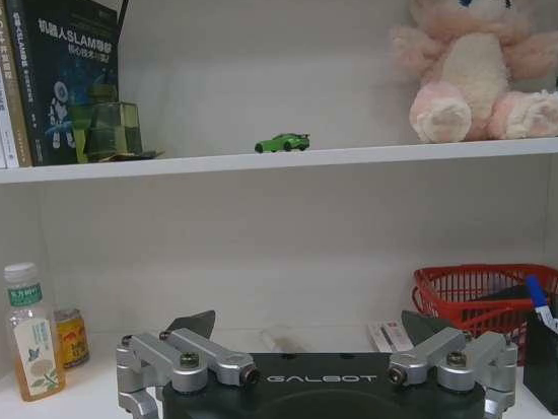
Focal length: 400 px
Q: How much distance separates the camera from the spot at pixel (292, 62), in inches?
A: Depth: 27.9 inches.
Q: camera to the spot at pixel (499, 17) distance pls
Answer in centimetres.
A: Estimated at 57.1 centimetres.
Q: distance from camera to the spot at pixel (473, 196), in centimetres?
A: Looks like 72.0 centimetres.
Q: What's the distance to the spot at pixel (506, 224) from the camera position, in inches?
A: It's about 28.5 inches away.
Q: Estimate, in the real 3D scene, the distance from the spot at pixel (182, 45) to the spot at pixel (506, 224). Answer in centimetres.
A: I'd say 67.0 centimetres.
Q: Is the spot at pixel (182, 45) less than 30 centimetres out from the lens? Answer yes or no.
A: No
